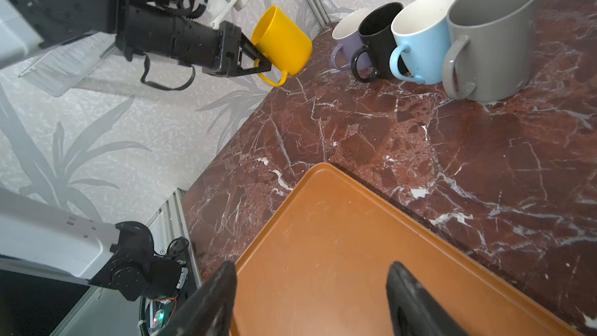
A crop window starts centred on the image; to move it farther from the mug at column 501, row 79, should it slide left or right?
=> Left
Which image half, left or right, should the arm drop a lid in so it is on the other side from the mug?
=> Left
